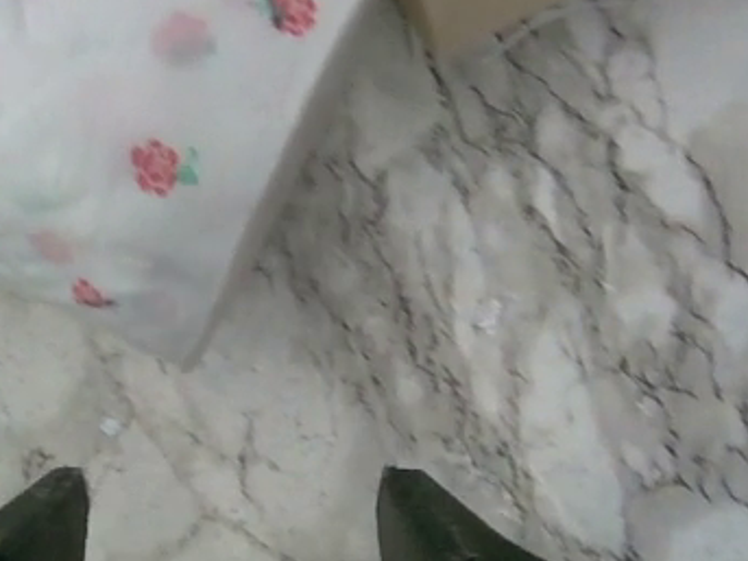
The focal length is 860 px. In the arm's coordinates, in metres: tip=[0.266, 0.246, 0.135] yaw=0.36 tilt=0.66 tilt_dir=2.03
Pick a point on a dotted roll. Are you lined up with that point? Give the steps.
Dotted roll: at (7, 68)
Going straight down, the gripper lands at: (271, 349)
Gap right in the image ~ -0.040 m
Gap up in the image ~ 0.070 m
Image right, in the arm's axes = (cos(yaw), sin(yaw)) = (cos(0.36), sin(0.36)) = (0.936, 0.352)
Image up, in the arm's axes = (-sin(yaw), cos(yaw)) = (-0.352, 0.936)
Move = gap right * image right + gap up * image up = -0.040 * (0.936, 0.352) + 0.070 * (-0.352, 0.936) = (-0.062, 0.051) m
Target = tip + move = (0.266, 0.246) + (-0.062, 0.051) = (0.204, 0.297) m
Distance to move = sqrt((-0.062)**2 + 0.051**2) = 0.080 m
Lined up (within 0.02 m)? 0.080 >= 0.02, so no
